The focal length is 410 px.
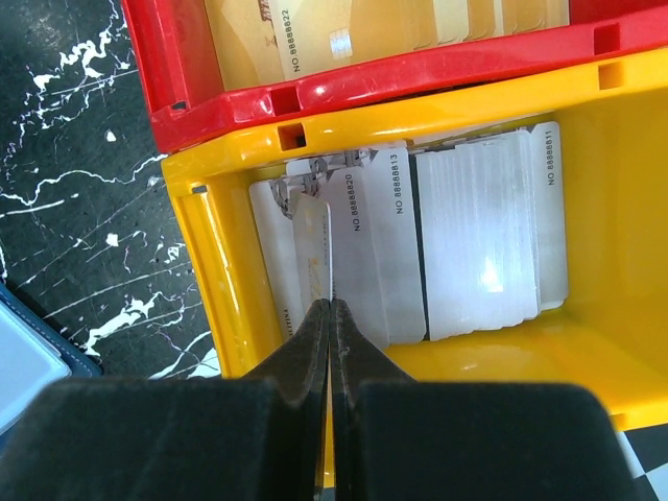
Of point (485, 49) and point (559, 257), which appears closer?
point (485, 49)

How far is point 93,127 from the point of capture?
0.187 metres

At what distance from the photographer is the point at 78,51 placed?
0.179 metres

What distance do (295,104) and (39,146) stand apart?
5.82 inches

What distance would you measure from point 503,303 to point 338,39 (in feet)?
0.448

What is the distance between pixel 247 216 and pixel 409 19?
0.103 m

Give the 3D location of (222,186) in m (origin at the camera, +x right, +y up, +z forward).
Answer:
(-0.042, 0.026, 0.155)

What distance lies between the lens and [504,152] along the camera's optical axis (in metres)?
0.175

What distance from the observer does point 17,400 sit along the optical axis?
206 mm

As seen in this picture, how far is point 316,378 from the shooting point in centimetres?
7.9

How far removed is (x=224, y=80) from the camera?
178 millimetres

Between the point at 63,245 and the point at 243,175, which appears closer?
the point at 243,175

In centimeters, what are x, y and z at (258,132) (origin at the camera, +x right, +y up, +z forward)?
(-2.1, 3.4, 11.2)

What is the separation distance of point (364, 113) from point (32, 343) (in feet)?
0.648

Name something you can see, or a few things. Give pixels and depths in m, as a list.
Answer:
- pale credit card (313, 251): 0.159 m
- yellow bin (209, 271): 0.163 m

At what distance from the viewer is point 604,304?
17.2 cm

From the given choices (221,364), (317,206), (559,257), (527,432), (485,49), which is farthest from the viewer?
(559,257)

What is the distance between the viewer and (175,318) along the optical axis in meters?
0.209
